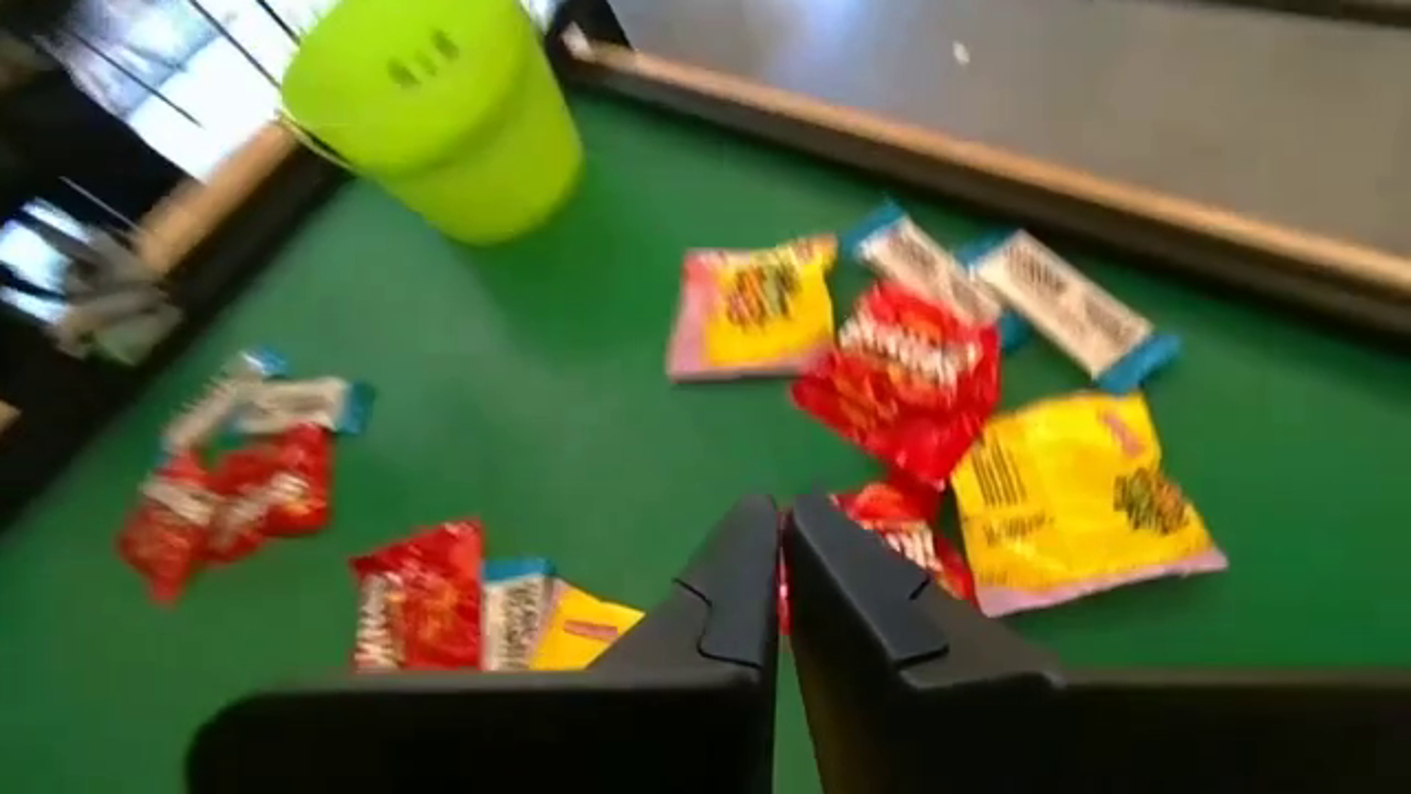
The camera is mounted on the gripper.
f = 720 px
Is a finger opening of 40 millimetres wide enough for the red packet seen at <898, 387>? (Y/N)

N.

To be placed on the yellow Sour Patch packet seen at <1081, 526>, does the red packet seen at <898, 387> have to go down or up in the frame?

down

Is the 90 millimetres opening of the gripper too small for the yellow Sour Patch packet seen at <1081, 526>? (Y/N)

N.

